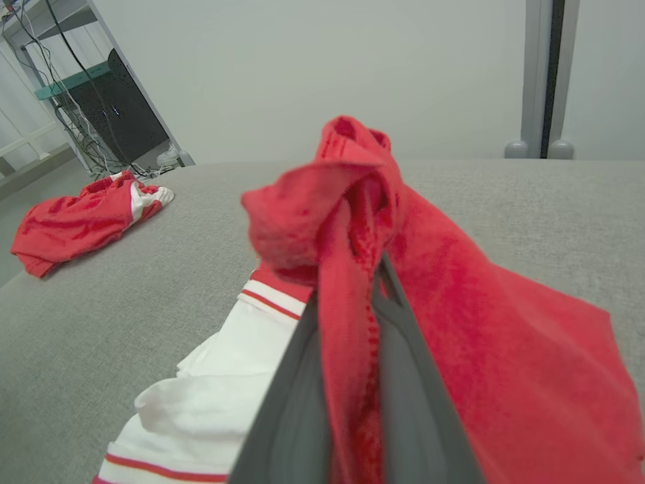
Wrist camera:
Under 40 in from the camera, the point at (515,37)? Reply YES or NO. YES
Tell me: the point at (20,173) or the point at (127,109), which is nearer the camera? The point at (127,109)
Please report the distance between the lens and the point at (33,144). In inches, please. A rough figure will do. 98 in
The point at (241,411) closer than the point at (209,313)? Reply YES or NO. YES
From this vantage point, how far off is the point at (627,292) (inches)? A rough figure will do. 6 in
